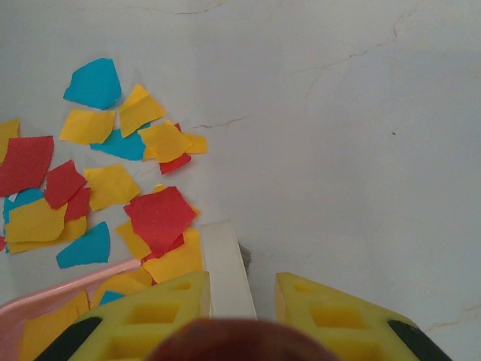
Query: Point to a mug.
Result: The camera can't see the mug from here.
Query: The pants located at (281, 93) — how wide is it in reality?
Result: I can't see the pants here.
